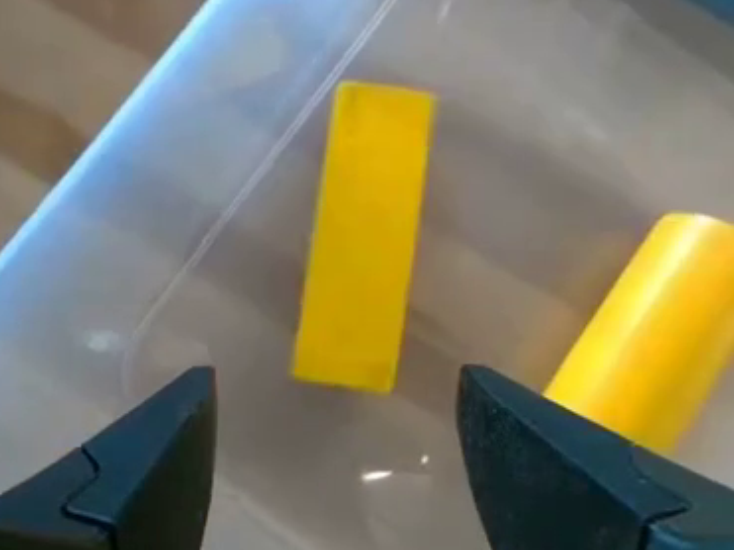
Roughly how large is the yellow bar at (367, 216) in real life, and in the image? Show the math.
True span ≈ 7.6 cm
Edges: (342, 384), (387, 85)
Span in pixels = √((387 − 342)² + (384 − 85)²) = 302 px
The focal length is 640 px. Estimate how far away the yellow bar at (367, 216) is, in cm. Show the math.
Distance from the camera = focal length × true span / span in pixels = 640 × 7.6 / 302 = 16.1 cm
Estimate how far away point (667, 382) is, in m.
0.149
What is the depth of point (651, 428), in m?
0.148
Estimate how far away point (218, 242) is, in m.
0.177
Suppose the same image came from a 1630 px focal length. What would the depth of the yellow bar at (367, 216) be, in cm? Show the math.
Distance from the camera = focal length × true span / span in pixels = 1630 × 7.6 / 302 = 41.0 cm
